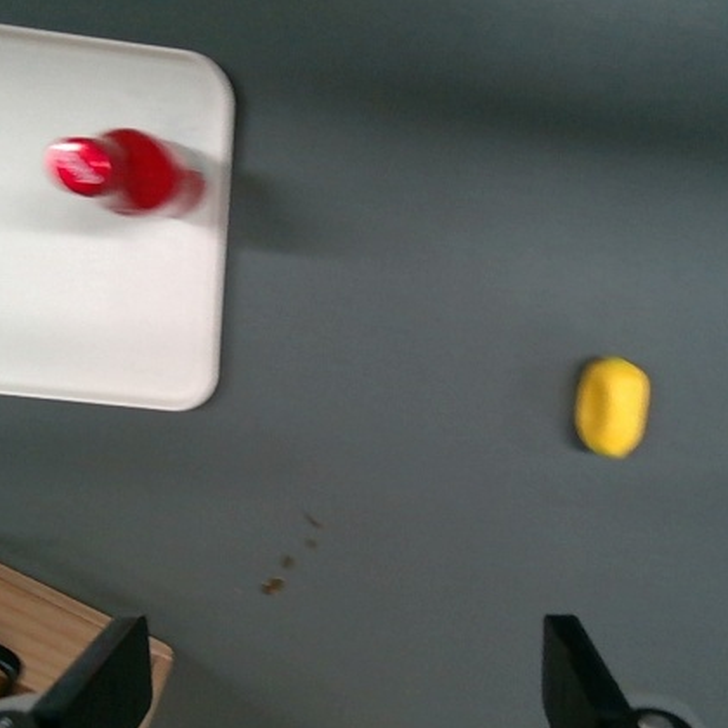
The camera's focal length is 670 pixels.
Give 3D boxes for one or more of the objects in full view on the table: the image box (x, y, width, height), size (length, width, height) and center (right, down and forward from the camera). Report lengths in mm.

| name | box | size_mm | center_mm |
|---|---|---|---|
| yellow lemon | [575, 357, 75, 101] | [78, 44, 50] | [200, 31, 541] |

